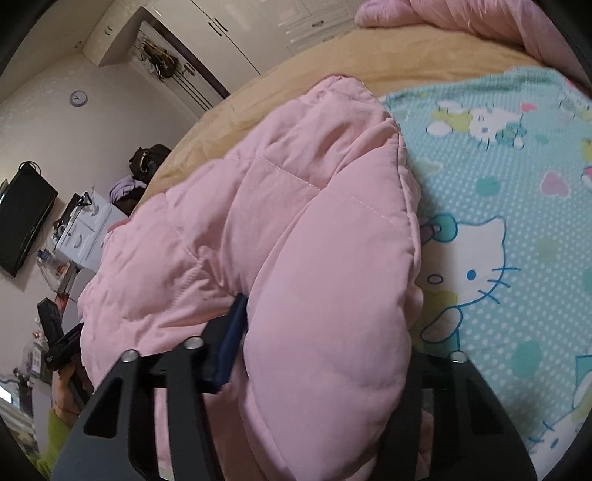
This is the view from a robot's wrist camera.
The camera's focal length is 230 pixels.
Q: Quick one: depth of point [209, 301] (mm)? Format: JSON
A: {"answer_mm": 116}
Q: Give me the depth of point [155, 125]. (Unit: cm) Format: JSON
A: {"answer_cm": 218.4}
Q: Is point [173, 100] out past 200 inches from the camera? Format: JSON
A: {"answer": false}
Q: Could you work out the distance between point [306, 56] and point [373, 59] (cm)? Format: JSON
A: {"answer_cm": 68.5}
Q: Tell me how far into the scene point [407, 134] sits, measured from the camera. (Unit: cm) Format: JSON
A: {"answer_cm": 19.5}
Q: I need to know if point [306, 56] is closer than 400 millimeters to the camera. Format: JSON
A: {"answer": false}
